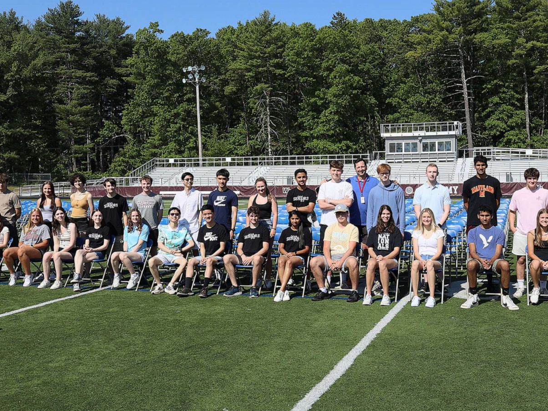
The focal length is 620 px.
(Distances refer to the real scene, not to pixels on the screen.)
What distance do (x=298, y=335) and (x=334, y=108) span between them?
5054 cm

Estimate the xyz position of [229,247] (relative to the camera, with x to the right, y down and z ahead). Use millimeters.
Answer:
(-660, 622, 9291)

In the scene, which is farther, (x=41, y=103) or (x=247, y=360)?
(x=41, y=103)

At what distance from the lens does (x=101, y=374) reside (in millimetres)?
5462

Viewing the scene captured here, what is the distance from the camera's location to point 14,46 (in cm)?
5977

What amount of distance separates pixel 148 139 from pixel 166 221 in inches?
1900

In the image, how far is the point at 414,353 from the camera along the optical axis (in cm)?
578

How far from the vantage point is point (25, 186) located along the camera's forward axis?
5195cm

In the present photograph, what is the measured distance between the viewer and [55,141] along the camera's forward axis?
2553 inches

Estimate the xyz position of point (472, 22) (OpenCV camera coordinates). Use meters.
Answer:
(18.29, -16.90, 56.69)

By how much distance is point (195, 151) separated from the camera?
59.3m

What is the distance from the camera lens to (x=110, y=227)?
10.1 metres

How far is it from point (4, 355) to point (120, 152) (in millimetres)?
59592

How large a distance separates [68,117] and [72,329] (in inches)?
2386

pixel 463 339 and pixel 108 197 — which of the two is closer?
pixel 463 339

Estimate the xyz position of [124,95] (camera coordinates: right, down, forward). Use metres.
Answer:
(-17.63, -13.02, 74.26)

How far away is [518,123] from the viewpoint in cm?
5563

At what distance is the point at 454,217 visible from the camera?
12629 millimetres

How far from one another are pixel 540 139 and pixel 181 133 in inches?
1293

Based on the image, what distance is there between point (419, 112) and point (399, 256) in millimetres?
50752

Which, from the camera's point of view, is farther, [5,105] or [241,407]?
[5,105]

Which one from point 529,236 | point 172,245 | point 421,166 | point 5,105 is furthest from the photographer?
point 5,105

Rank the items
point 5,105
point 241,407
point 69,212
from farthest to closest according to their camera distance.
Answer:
point 5,105 > point 69,212 > point 241,407
